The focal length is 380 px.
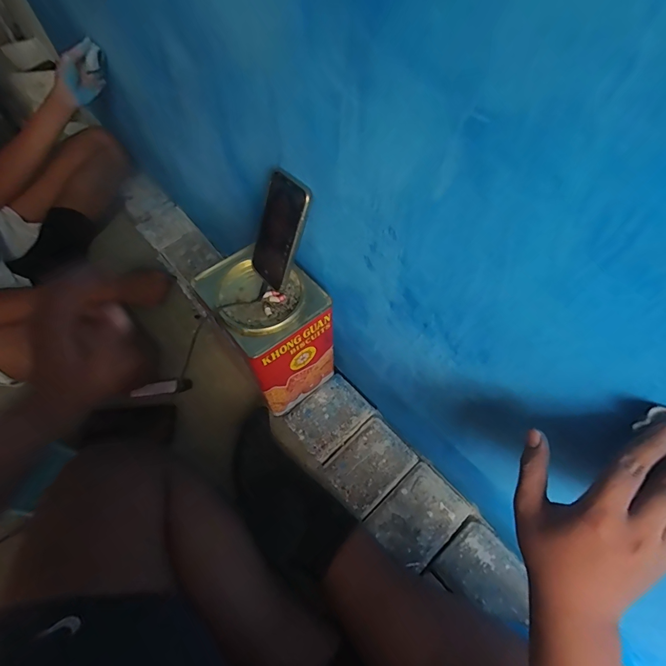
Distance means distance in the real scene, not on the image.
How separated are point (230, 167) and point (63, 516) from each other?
555mm

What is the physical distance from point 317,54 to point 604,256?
0.269 meters

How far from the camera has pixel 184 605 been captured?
423mm

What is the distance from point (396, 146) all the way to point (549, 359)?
0.207 metres

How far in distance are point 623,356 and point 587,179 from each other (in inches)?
4.71

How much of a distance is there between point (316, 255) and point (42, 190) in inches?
28.75

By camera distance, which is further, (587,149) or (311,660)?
(311,660)

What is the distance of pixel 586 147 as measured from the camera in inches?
7.90

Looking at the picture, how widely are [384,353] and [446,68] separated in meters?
0.366

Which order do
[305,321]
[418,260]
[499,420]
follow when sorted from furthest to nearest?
[305,321] > [499,420] > [418,260]

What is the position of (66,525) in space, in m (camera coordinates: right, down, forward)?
(-0.354, 0.257, 0.510)

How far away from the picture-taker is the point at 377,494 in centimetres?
62.7

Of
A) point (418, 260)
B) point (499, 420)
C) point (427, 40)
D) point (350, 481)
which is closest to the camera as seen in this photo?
point (427, 40)

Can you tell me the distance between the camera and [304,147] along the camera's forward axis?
41.3 centimetres

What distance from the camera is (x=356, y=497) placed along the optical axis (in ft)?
2.054

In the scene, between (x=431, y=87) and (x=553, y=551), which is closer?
(x=431, y=87)

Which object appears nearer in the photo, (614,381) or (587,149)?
(587,149)

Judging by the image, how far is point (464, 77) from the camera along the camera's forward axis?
0.755 ft

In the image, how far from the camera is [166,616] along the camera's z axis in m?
0.408

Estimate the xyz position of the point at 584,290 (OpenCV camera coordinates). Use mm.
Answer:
(162, -28, 247)

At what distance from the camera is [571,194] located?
0.221 metres

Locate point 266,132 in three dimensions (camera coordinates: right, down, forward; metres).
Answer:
(-0.080, -0.241, 0.462)

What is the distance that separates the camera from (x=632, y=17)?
0.523ft
